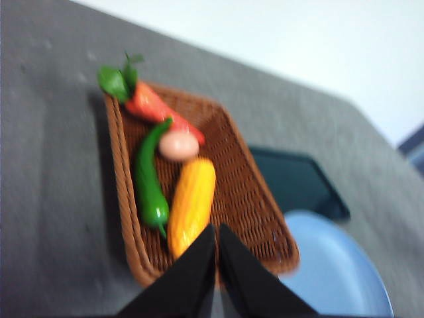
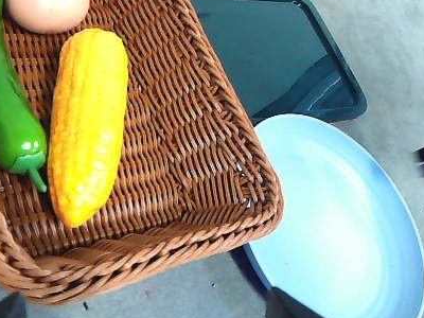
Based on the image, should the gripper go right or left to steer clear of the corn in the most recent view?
right
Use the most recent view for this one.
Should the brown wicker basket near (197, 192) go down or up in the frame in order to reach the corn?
up
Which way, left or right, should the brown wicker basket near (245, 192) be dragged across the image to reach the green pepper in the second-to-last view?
left
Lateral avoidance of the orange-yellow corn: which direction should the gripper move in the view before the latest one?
right
